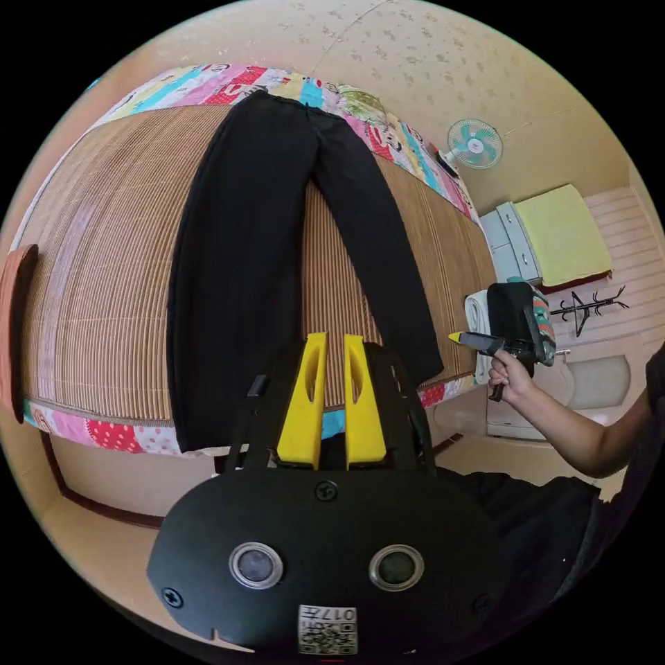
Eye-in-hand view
The vector from the surface at (416,369) to the surface at (300,204) has a length of 16.7 inches.
Looking through the camera, the surface at (300,204) is about 12.6 inches away.
Going straight from the surface at (439,364) to the surface at (426,341) covers 3.0 inches.
Measured point to point, the surface at (384,177) and the surface at (303,204) are 15.7 inches apart.
The range from the camera to the surface at (303,204) is 12.9 inches.
Measured from the camera, the surface at (476,356) is 22.9 inches away.
